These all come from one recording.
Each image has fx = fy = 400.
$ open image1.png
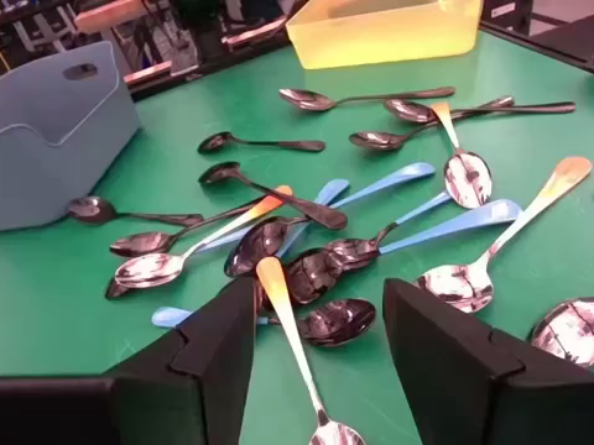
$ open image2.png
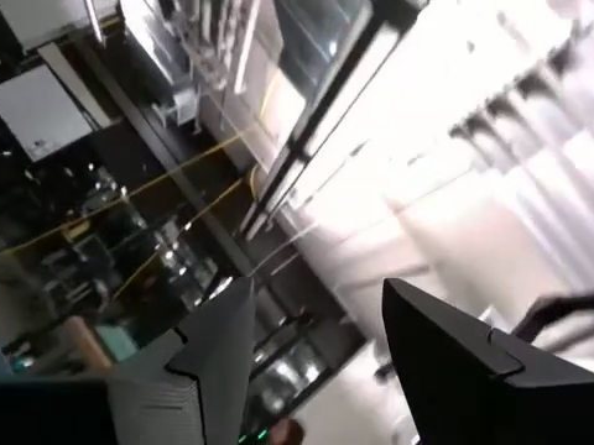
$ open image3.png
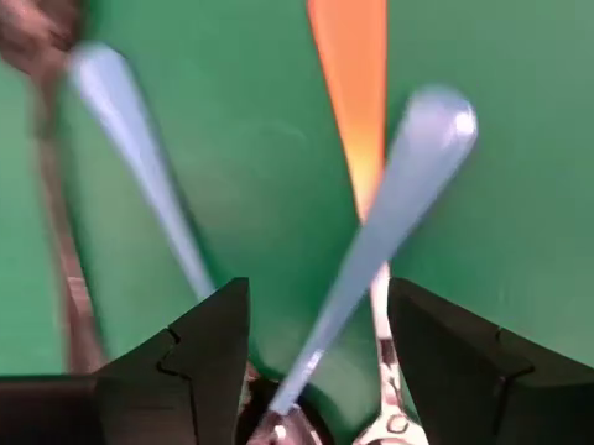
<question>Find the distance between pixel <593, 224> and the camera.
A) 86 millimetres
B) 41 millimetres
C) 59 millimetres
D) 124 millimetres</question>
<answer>D</answer>
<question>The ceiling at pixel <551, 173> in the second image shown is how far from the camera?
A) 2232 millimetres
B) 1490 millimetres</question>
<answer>A</answer>
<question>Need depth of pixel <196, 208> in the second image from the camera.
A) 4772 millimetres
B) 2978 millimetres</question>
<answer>A</answer>
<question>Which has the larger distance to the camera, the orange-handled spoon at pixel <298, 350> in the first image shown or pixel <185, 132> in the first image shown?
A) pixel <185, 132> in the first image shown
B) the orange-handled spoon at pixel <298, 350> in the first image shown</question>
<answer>A</answer>
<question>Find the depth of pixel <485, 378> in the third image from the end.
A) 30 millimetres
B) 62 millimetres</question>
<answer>B</answer>
